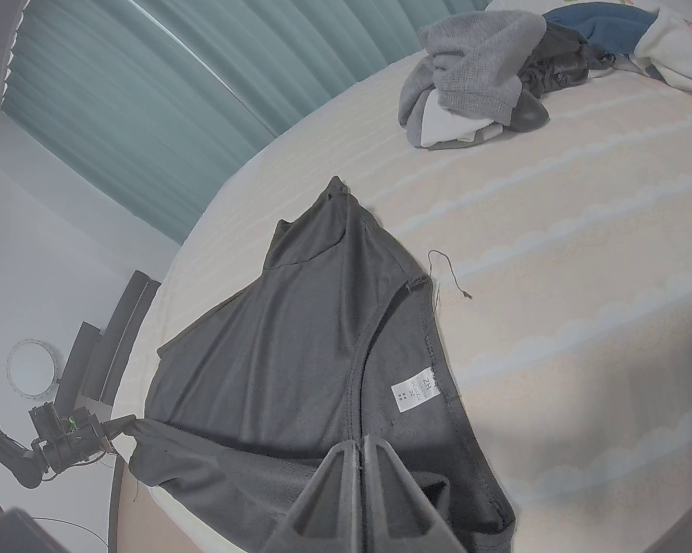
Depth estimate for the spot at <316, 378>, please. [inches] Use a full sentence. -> The estimated depth of the spot at <316, 378> from the camera is 7.9 inches.
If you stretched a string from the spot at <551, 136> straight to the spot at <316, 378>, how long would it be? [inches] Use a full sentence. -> Going straight from the spot at <551, 136> to the spot at <316, 378> covers 13.4 inches.
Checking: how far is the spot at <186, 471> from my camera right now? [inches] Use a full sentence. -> The estimated depth of the spot at <186, 471> from the camera is 8.2 inches.
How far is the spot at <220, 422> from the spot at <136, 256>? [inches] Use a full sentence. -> In the real scene, the spot at <220, 422> and the spot at <136, 256> are separated by 101.2 inches, point to point.
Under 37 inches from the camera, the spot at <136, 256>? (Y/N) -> N.
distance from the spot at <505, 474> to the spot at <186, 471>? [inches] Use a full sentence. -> The vector from the spot at <505, 474> to the spot at <186, 471> has a length of 12.7 inches.
